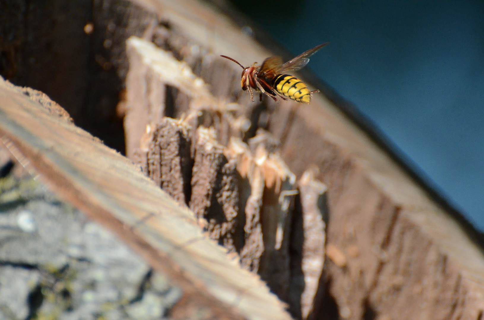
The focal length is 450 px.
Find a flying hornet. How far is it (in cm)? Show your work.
Position in the image: (277, 78)
Opposite edges: (240, 80), (319, 90)
Size in pixels = sqrt((319 - 240)**2 + (90 - 80)**2) = 80 px
Actual size ~ 2.6 cm
Depth = focal length * actual size / size in pixels = 450 * 2.6 / 80 = 14.6 cm
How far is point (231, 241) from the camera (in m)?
0.13
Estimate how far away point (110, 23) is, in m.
0.15
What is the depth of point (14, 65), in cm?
13.8
